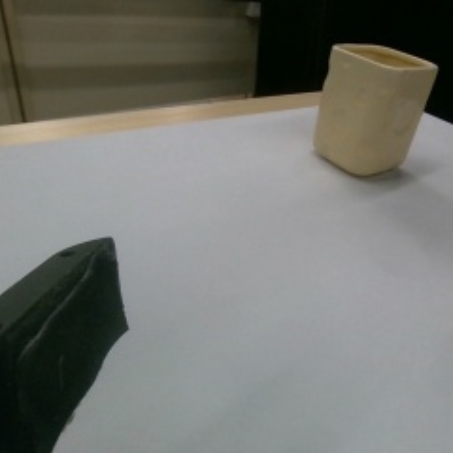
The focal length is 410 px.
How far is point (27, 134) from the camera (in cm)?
42.0
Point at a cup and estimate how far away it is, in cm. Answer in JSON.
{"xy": [380, 80], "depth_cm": 35.0}
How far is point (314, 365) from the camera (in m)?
0.21
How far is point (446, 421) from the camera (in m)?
0.20
